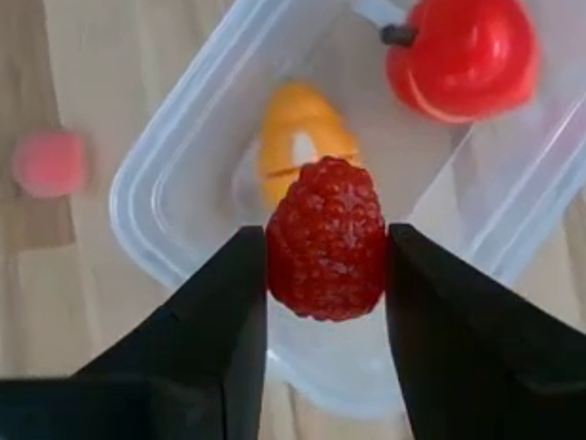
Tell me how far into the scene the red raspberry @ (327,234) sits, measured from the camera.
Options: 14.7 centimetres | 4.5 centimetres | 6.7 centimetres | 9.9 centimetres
9.9 centimetres
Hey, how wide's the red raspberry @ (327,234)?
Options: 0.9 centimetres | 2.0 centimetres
2.0 centimetres
